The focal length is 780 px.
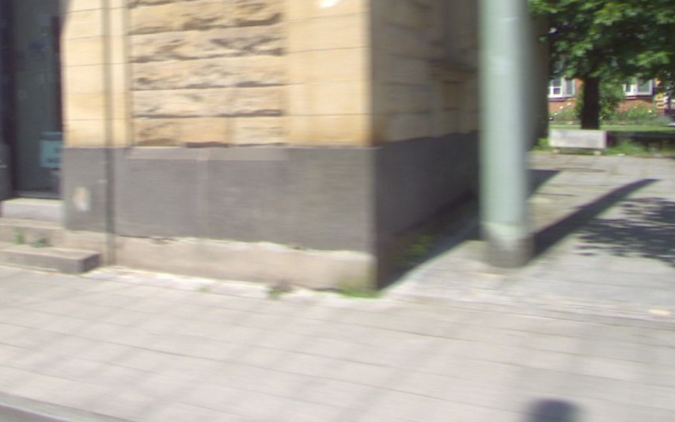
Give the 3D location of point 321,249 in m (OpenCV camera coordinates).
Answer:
(-0.13, 0.28, 5.93)

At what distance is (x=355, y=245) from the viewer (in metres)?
5.84

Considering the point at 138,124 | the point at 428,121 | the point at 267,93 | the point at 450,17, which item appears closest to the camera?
the point at 267,93

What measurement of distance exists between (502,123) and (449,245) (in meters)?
1.36

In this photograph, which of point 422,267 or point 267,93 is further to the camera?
point 422,267

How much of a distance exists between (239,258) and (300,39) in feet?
5.73

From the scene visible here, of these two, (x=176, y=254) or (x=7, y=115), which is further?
(x=7, y=115)

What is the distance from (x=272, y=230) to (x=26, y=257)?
7.62 ft

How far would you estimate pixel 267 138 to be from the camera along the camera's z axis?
6138 millimetres

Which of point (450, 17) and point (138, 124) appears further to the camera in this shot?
point (450, 17)

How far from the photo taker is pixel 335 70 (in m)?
5.78

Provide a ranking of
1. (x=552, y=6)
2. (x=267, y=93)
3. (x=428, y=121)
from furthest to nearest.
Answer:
(x=552, y=6) → (x=428, y=121) → (x=267, y=93)

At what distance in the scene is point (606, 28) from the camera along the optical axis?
715 inches

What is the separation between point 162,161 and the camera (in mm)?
6435

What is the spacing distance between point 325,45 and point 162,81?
154 centimetres

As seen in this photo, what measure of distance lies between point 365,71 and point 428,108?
1843 millimetres

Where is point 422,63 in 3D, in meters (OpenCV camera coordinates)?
(0.76, -1.29, 7.20)

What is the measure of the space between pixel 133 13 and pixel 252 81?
133 centimetres

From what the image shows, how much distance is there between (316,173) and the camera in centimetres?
589

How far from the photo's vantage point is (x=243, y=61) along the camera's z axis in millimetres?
6156

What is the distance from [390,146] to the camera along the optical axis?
6118 mm

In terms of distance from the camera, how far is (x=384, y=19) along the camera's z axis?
236 inches

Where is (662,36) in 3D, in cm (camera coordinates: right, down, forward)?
(695, -368, 1803)
